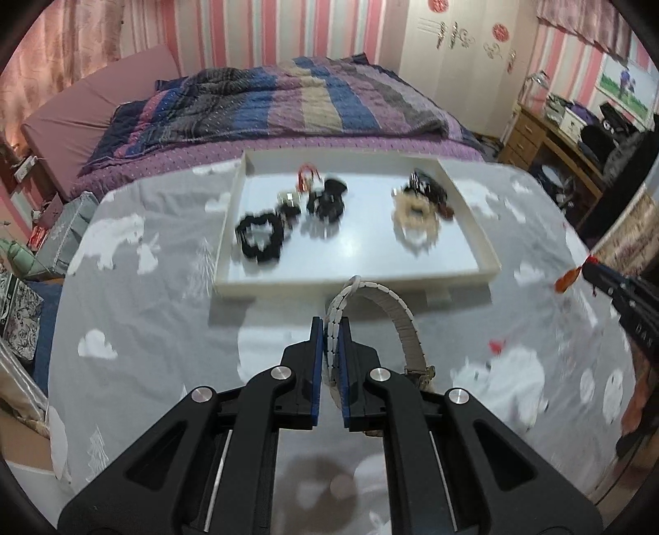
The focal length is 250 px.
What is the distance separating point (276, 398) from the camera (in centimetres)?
6.6

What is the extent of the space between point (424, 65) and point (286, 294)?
8.401ft

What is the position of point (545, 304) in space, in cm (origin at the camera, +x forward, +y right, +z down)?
(28.1, 33.1, 6.4)

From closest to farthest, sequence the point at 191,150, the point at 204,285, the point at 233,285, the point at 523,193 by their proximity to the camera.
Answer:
the point at 233,285
the point at 204,285
the point at 523,193
the point at 191,150

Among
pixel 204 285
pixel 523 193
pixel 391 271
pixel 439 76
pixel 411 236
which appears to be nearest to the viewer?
pixel 204 285

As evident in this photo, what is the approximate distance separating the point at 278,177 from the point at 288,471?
38.5 centimetres

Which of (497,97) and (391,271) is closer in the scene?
(391,271)

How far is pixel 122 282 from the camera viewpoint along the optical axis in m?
0.25

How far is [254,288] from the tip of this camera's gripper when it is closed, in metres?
0.13

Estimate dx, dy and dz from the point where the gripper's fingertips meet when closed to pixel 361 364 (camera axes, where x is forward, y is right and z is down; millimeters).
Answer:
(-48, 12, 1)

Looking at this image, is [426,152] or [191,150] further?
[426,152]

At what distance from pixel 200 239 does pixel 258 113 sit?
3.302 ft

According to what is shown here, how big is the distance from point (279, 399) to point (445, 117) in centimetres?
148.3

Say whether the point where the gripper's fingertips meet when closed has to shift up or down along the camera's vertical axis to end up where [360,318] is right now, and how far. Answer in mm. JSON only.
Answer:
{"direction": "down", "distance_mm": 23}

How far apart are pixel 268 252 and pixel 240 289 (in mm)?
57

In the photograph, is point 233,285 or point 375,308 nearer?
point 233,285

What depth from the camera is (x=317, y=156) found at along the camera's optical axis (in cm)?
38.0

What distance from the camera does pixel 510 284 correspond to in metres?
0.30

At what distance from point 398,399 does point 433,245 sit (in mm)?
295

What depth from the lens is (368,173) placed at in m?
0.40

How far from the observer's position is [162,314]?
9.25 inches

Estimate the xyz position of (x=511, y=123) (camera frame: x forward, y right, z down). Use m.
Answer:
(1.940, 2.004, -1.532)

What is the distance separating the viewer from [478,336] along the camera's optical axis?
0.824 feet

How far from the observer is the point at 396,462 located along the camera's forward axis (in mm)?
41

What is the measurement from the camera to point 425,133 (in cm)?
106.3

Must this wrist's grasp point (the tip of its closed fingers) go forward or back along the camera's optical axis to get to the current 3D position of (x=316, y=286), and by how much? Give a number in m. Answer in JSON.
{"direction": "forward", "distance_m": 0.115}

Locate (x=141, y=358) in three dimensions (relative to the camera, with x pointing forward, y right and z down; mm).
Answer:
(201, -199, 102)
